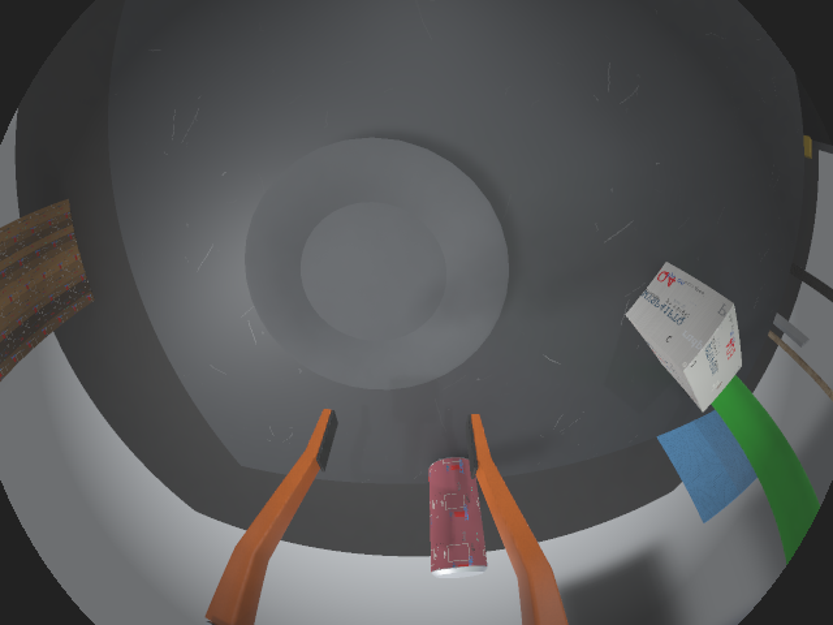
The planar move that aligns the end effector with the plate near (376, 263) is 2 centimeters left and 5 centimeters up.
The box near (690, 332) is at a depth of 13 centimeters.
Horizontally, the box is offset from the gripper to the right.
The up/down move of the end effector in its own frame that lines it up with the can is 16 centimeters down.
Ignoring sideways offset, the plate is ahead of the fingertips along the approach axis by 8 centimeters.
